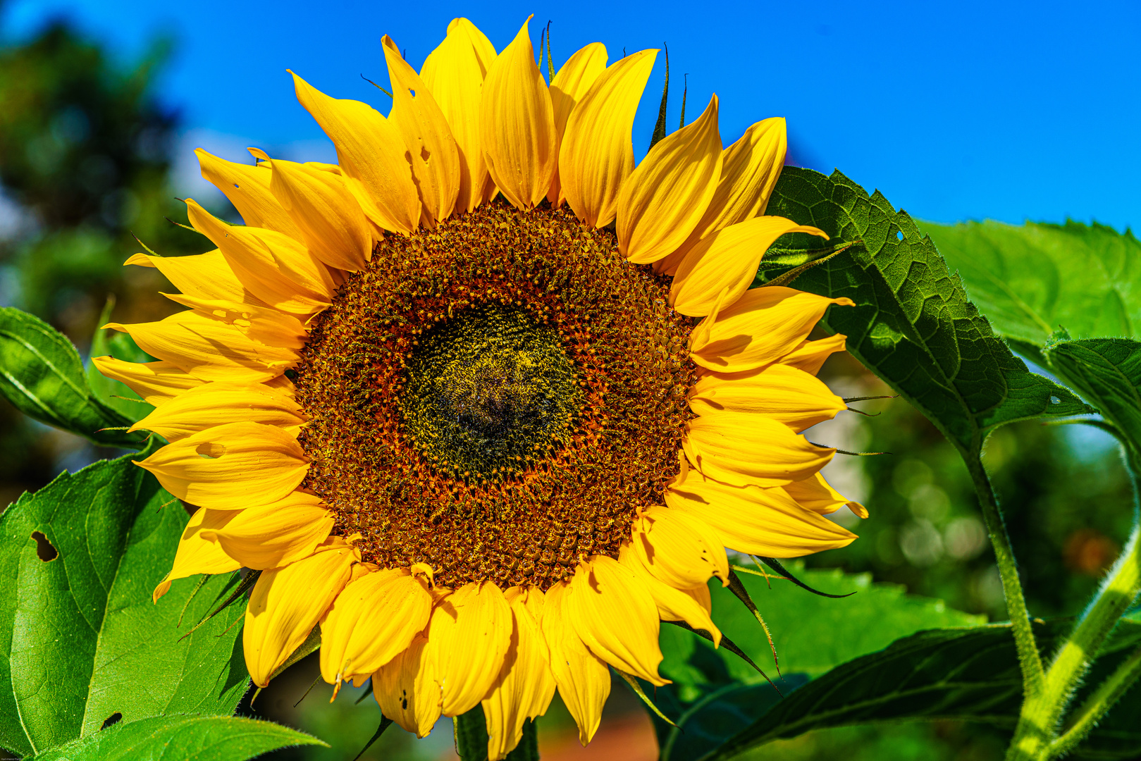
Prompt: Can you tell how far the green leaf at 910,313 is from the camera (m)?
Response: 0.381 m

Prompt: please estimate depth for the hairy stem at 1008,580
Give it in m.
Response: 0.412 m

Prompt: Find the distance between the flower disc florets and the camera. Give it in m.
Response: 0.407 m

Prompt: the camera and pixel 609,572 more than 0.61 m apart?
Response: No

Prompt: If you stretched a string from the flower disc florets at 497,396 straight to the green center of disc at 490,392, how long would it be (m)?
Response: 0.004 m

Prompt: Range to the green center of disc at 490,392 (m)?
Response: 0.410 m

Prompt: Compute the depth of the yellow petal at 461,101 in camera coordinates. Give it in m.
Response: 0.371 m

